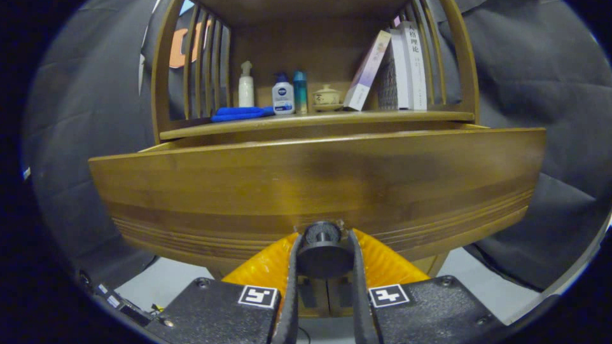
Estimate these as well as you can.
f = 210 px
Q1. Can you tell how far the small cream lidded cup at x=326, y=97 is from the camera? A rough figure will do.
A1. Around 50 cm.

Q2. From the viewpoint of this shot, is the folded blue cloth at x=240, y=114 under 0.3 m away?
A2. No.

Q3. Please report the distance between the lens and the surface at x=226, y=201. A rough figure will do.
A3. 14 cm.

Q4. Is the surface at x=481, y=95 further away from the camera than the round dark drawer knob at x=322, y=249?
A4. Yes.

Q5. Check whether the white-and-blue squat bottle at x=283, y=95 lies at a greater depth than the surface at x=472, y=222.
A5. Yes.

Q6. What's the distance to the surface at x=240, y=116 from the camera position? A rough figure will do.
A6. The surface at x=240, y=116 sits about 46 cm away.

